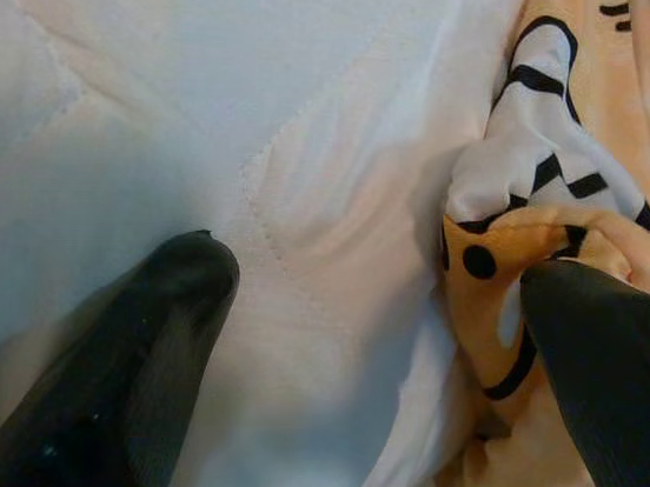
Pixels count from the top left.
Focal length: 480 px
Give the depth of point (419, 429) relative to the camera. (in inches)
From where the picture was taken, point (419, 429) is about 5.9in away.
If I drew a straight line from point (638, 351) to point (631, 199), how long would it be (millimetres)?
The direct distance between point (638, 351) and point (631, 199) works out to 99mm.
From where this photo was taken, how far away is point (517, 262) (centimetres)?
In this image, the depth of point (517, 262) is roughly 11.3cm.
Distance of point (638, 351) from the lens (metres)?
From where the picture was taken, point (638, 351) is about 0.067m away.
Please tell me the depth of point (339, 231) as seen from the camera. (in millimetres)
From the viewpoint of this photo, point (339, 231) is 125mm away.
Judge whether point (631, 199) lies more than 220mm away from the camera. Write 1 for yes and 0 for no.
0
